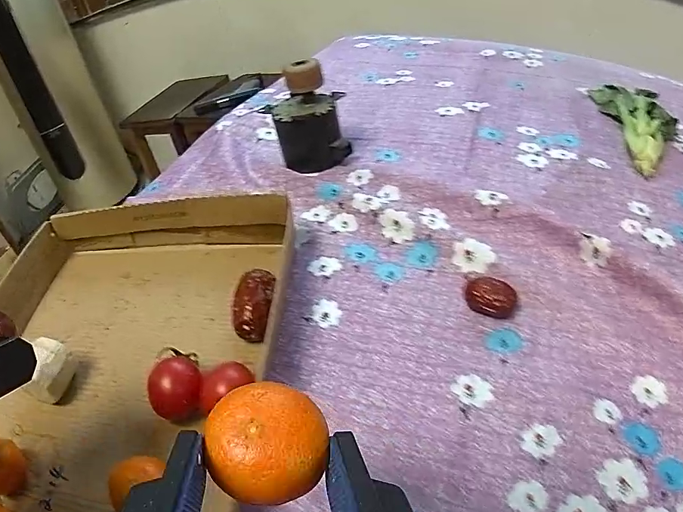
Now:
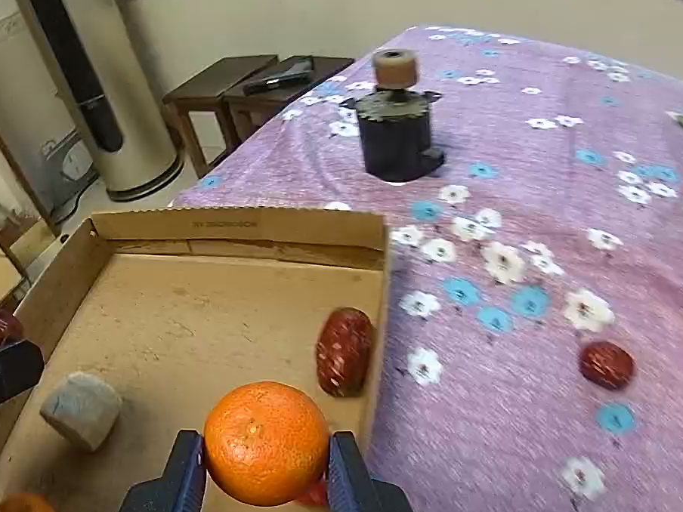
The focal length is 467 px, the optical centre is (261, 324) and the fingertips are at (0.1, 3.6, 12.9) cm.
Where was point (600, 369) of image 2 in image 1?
[481, 300]
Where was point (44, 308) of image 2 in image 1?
[13, 299]
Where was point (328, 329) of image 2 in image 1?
[240, 287]
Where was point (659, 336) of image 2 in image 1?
[547, 272]
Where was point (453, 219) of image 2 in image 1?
[354, 195]
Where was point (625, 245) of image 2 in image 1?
[511, 199]
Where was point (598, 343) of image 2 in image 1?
[479, 280]
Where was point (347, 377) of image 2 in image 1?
[256, 322]
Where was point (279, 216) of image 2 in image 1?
[202, 204]
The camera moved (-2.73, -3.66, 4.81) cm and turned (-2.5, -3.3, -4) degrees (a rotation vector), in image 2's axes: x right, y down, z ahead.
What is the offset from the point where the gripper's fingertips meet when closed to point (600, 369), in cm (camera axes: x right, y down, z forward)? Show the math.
Same point in image 1: (481, 300)
Lens distortion: too large to triangulate
Depth ≈ 17.9 cm
Right of the camera ≈ 16.1 cm
Down from the camera ≈ 2.2 cm
From the fingertips = (right, down, depth) - fingertips = (16.1, 2.2, 17.9) - (0.1, 3.6, 12.9) = (16.0, -1.4, 5.0) cm
Is that point where the fingertips would close? no
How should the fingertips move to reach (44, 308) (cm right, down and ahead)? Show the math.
Same point in image 1: (13, 299)
Lens distortion: too large to triangulate
Depth ≈ 27.4 cm
Right of the camera ≈ -13.8 cm
Down from the camera ≈ -1.0 cm
From the fingertips = (right, down, depth) - fingertips = (-13.8, -1.0, 27.4) - (0.1, 3.6, 12.9) = (-13.9, -4.6, 14.5) cm
Is that point where the fingertips would close? no
